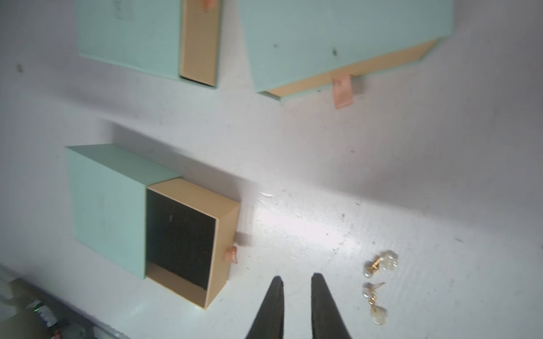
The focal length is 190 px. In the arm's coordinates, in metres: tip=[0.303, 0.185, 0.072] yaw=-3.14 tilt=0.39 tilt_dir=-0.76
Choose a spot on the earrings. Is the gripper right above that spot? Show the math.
Earrings: pixel (387, 260)
Spot straight below the gripper: (306, 227)
Error right in the image: about 0.060 m
Error up in the image: about -0.015 m
Image right, in the arm's axes = (cos(yaw), sin(yaw)) = (cos(-3.14), sin(-3.14)) = (-1.000, -0.002)
Image up, in the arm's axes = (-sin(yaw), cos(yaw)) = (0.002, -1.000)
Move = error right * image right + error up * image up = 0.060 * (-1.000, -0.002) + (-0.015) * (0.002, -1.000) = (-0.060, 0.015) m
New position = tip + move = (0.303, 0.185) + (-0.060, 0.015) = (0.243, 0.200) m
Length of the move = sqrt((-0.060)^2 + 0.015^2) = 0.062 m
Lined up (within 0.02 m)? 0.062 >= 0.02, so no
